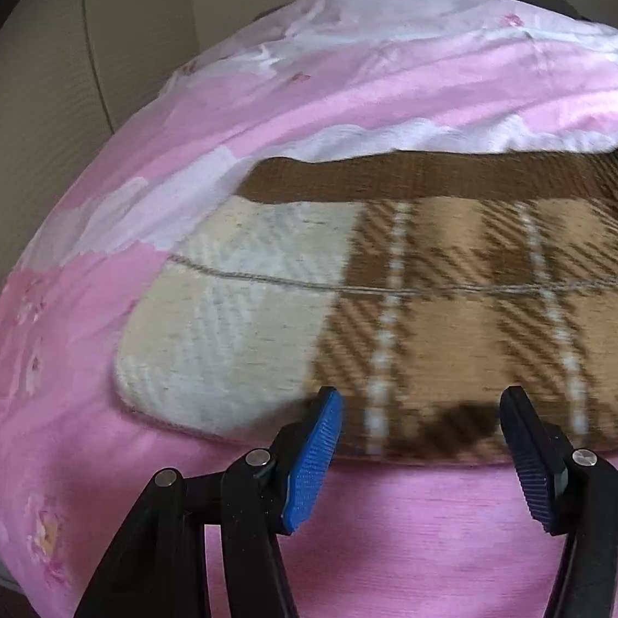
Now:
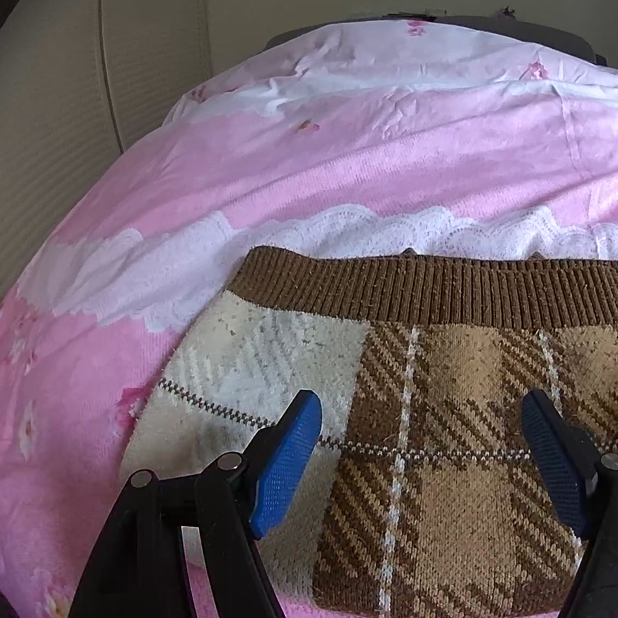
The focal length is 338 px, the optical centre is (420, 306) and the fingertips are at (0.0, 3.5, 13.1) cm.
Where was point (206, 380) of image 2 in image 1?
[214, 256]
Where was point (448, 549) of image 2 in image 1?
[439, 365]
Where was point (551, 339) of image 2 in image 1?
[527, 207]
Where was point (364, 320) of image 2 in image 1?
[356, 201]
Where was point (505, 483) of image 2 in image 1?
[491, 311]
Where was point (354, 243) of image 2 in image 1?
[346, 150]
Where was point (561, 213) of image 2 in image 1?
[532, 121]
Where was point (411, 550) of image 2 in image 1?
[401, 367]
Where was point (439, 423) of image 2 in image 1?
[426, 265]
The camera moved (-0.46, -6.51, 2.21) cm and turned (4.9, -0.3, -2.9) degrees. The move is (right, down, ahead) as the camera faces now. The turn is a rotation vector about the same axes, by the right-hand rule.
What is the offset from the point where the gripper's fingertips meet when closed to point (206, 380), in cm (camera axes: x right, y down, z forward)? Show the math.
Same point in image 1: (214, 256)
Lens distortion: too large to triangulate
Depth ≈ 16.5 cm
Right of the camera ≈ -12.5 cm
Down from the camera ≈ 4.3 cm
Offset = (right, down, depth) - fingertips = (-12.5, 4.3, 16.5) - (0.0, 3.5, 13.1) = (-12.5, 0.8, 3.4) cm
Between the fingers? no
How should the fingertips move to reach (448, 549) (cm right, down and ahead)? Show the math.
Same point in image 1: (439, 365)
Lens distortion: too large to triangulate
Depth ≈ 11.5 cm
Right of the camera ≈ 1.2 cm
Down from the camera ≈ 10.2 cm
Offset = (right, down, depth) - fingertips = (1.2, 10.2, 11.5) - (0.0, 3.5, 13.1) = (1.2, 6.7, -1.6) cm
Between the fingers? no
